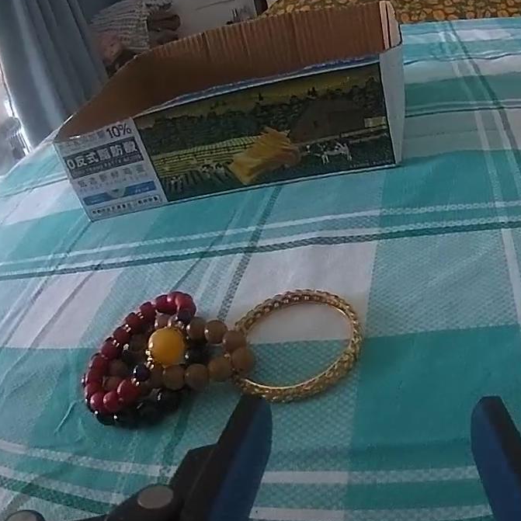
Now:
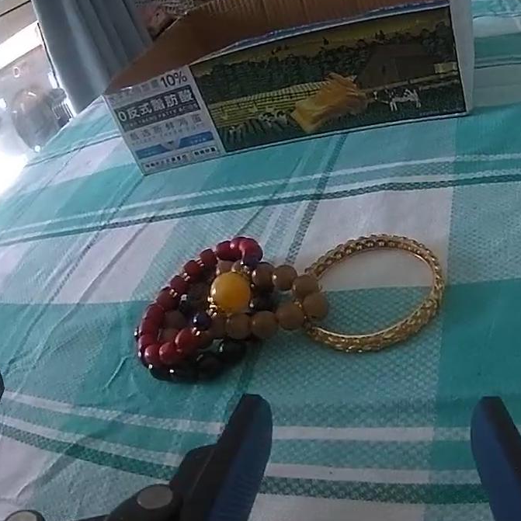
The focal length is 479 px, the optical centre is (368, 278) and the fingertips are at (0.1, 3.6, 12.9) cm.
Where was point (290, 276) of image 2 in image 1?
[221, 330]
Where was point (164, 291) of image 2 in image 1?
[108, 341]
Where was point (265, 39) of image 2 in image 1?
[203, 94]
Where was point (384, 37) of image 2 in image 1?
[316, 93]
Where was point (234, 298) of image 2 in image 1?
[169, 351]
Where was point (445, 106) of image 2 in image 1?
[375, 158]
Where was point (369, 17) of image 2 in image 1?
[302, 74]
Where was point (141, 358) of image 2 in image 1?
[88, 404]
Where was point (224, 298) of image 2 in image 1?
[160, 352]
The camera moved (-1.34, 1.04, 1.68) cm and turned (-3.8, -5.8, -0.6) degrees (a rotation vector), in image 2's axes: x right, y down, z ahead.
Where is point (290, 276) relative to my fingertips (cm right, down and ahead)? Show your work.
Same point in image 1: (221, 330)
Lens distortion: too large to triangulate
Depth by eye: about 20.6 cm
Right of the camera = (x - centre x) * depth / focal length = (290 - 368) * 20.6 / 479 = -3.4 cm
Down from the camera = (y - centre y) * depth / focal length = (276 - 278) * 20.6 / 479 = -0.1 cm
From the fingertips = (right, down, depth) - fingertips = (-3.4, -0.1, 20.6) - (0.1, 3.6, 12.9) = (-3.5, -3.7, 7.7) cm
Between the fingers? no
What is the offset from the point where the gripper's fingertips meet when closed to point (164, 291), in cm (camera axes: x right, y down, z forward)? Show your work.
Same point in image 1: (108, 341)
Lens distortion: too large to triangulate
Depth by eye: about 21.8 cm
Right of the camera: about -9.9 cm
Down from the camera: about 0.7 cm
From the fingertips = (right, down, depth) - fingertips = (-9.9, 0.7, 21.8) - (0.1, 3.6, 12.9) = (-10.0, -2.9, 8.9) cm
Between the fingers? no
